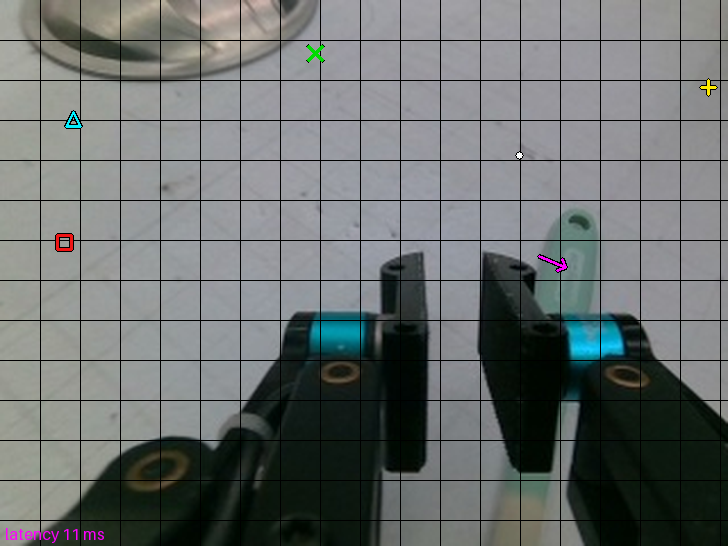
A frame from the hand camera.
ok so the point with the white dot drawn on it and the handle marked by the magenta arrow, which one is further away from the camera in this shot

the point with the white dot drawn on it

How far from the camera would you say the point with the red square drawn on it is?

18.1 centimetres

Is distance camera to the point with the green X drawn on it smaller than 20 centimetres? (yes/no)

no

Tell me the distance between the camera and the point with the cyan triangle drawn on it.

21.9 centimetres

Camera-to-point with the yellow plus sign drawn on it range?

23.7 centimetres

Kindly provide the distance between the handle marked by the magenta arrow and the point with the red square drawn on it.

17.5 centimetres

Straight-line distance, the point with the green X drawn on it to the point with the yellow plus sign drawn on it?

20.1 centimetres

